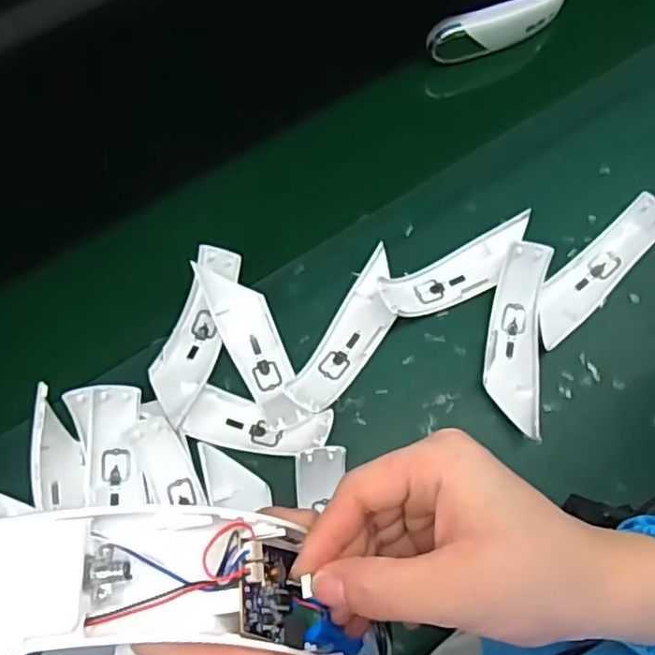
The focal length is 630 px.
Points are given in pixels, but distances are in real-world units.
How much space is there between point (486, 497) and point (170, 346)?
0.44m

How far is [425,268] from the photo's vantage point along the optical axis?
0.65 m

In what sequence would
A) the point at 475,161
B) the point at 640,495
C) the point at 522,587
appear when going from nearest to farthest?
1. the point at 522,587
2. the point at 640,495
3. the point at 475,161

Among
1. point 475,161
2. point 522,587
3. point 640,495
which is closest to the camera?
point 522,587

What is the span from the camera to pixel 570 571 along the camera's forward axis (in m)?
0.21

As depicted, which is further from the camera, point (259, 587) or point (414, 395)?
point (414, 395)

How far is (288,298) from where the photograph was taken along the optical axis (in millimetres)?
636

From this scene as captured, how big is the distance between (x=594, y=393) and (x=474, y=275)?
0.539ft

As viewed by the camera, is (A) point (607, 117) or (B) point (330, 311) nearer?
(B) point (330, 311)

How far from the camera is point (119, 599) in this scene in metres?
0.20

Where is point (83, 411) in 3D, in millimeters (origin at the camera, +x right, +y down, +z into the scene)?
(-213, 74, 553)

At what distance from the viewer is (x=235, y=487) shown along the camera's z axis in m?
0.55

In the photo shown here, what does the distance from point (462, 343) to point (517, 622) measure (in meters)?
0.43

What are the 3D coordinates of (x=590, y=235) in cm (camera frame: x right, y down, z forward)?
(27.5, -9.5, 66.1)

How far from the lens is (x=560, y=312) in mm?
617

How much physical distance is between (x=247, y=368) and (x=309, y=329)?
0.07 metres

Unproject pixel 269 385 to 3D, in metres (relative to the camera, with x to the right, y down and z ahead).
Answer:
(-0.056, 0.057, 0.607)

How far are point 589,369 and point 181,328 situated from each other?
0.40 meters

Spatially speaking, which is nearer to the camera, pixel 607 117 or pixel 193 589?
pixel 193 589

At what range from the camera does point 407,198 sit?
0.67 m

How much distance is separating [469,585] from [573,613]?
39 mm

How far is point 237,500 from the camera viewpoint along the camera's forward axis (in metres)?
0.55

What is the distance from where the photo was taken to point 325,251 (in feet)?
2.15
